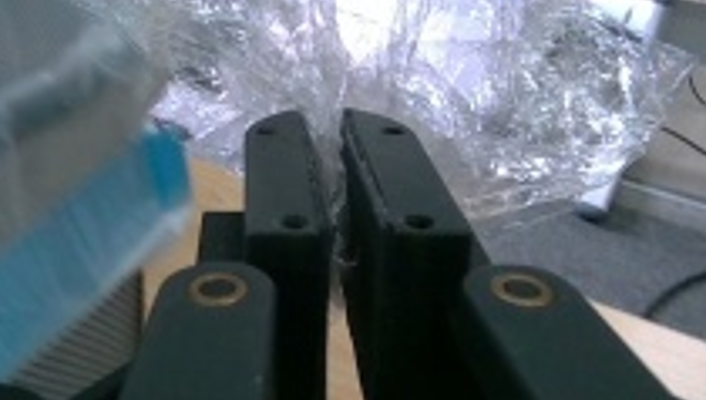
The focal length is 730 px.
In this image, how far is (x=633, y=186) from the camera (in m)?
1.782

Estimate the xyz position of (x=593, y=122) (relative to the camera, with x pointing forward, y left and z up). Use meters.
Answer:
(0.120, -0.037, 0.012)

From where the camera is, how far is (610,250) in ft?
5.420

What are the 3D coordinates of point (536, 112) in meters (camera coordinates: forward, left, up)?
(0.118, -0.028, 0.014)

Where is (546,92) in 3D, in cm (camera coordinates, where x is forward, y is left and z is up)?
(12.0, -3.0, 1.7)

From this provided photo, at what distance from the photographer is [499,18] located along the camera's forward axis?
0.121m

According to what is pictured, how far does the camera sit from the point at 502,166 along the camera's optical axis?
11.0 cm

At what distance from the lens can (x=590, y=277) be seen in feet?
5.191

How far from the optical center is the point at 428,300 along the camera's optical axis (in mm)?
81

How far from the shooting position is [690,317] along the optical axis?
1498mm

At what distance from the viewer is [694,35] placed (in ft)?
5.617

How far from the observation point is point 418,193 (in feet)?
0.274
